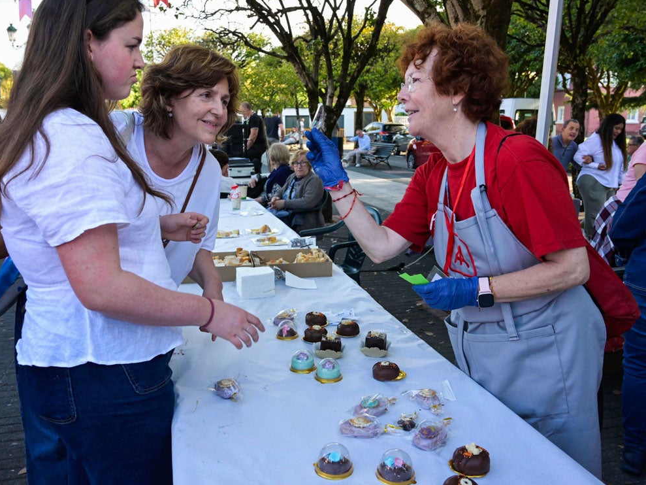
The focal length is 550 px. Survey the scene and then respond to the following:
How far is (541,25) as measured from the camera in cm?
1203

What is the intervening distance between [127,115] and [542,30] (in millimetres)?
13508

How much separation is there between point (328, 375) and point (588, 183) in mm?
6670

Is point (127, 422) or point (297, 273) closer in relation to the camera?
point (127, 422)

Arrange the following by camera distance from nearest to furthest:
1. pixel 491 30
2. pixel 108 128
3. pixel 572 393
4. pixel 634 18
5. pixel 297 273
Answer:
pixel 108 128 → pixel 572 393 → pixel 297 273 → pixel 491 30 → pixel 634 18

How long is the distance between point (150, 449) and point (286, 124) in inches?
1622

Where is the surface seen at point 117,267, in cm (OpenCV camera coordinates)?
(-42, 5, 114)

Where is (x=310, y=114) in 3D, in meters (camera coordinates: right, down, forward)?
(-0.29, -3.00, 12.96)

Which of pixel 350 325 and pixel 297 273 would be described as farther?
pixel 297 273

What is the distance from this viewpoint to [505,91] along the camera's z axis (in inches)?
72.6

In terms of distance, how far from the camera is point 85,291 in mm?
1122

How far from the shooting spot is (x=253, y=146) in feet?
37.7

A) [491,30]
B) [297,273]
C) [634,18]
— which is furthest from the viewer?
[634,18]

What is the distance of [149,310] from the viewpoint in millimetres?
1185

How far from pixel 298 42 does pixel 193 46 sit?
481 inches

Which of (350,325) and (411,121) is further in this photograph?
(350,325)

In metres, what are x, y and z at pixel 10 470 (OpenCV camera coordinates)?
(-1.70, 1.23, 2.97)

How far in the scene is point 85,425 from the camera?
4.28ft

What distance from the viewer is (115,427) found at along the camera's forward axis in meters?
1.33

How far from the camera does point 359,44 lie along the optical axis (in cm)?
1546

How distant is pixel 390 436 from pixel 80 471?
2.81ft

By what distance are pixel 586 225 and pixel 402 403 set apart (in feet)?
24.1

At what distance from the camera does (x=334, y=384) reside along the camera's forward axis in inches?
71.3
